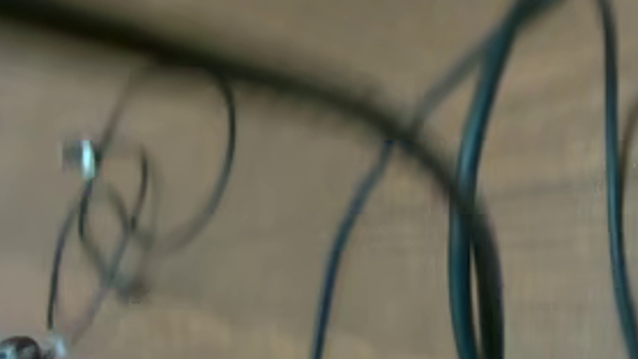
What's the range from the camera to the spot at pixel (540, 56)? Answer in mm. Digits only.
283

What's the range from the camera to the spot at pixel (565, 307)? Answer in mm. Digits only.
249

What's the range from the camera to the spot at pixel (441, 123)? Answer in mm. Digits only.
314

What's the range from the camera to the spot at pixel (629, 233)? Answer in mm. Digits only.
237

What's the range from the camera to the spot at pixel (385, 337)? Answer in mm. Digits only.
307

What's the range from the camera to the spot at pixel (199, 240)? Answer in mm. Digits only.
428

